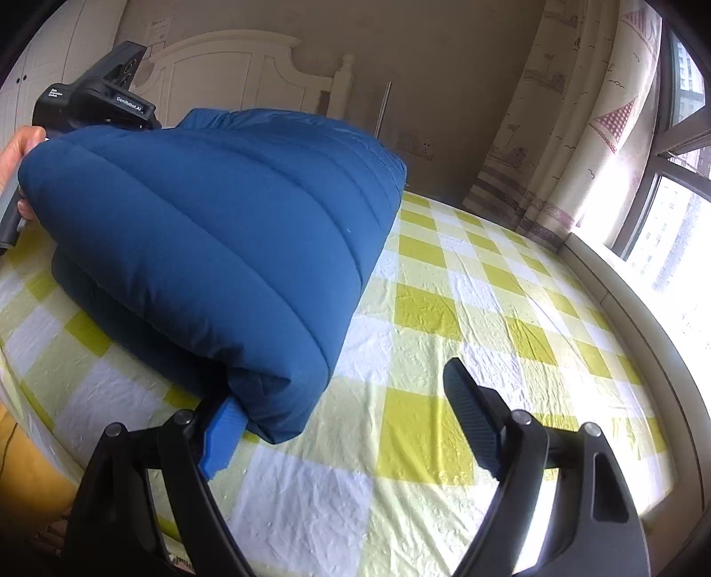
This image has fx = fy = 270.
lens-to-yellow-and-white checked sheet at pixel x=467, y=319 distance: 8.6 inches
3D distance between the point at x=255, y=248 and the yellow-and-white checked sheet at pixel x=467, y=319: 7.4 inches
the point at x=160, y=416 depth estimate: 4.0 inches
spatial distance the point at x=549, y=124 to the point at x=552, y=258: 22.9 inches
